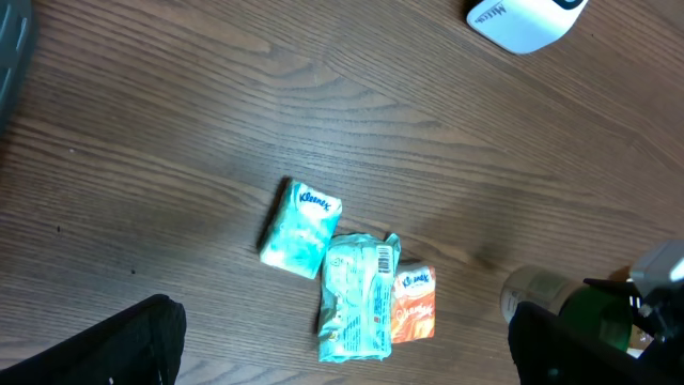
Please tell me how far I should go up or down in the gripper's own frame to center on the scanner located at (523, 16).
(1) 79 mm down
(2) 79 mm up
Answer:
(2)
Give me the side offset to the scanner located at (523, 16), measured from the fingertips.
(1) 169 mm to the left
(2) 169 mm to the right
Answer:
(2)
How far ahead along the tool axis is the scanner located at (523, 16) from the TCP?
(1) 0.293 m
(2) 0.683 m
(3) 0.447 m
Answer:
(1)
